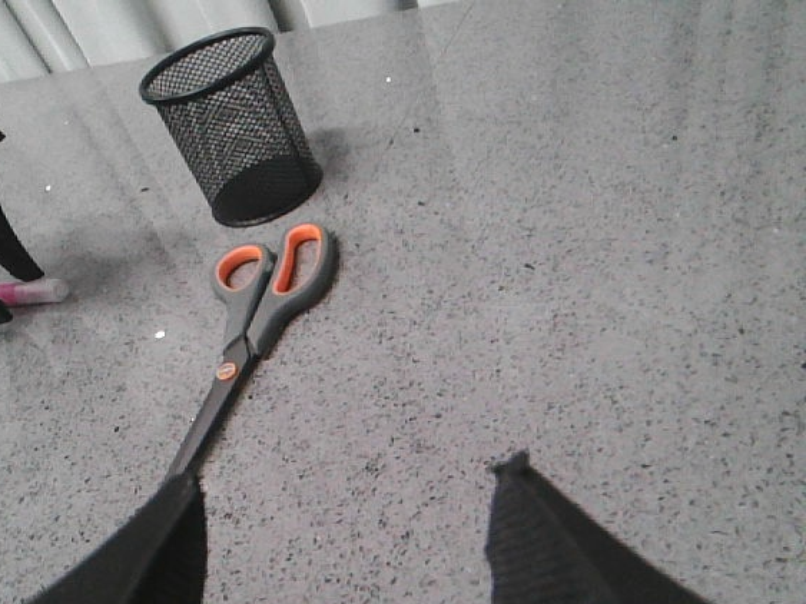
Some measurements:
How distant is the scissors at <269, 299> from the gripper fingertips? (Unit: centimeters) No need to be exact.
28 centimeters
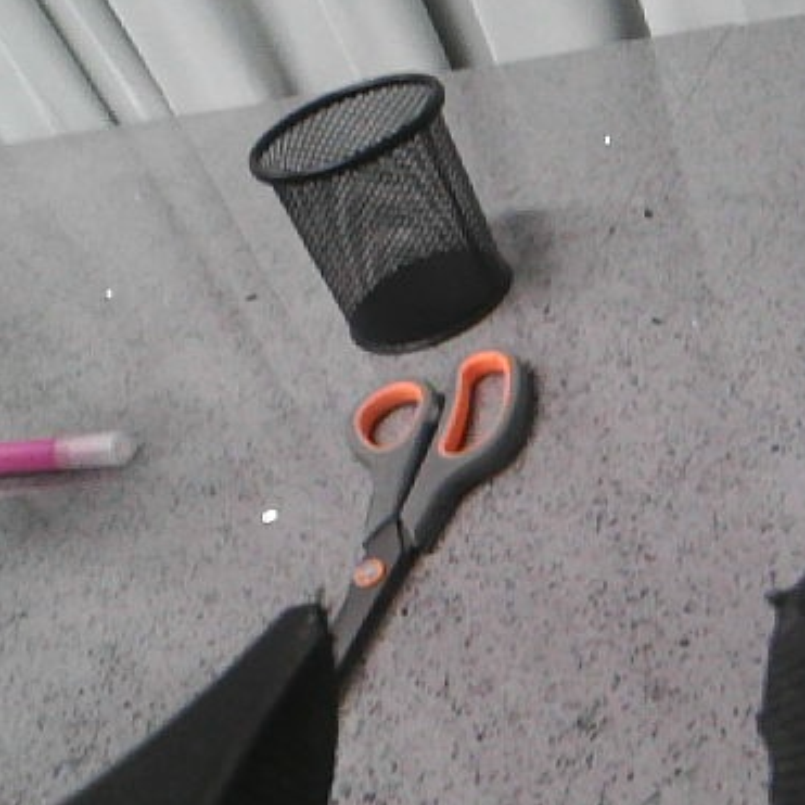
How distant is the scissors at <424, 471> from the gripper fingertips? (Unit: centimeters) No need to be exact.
28 centimeters
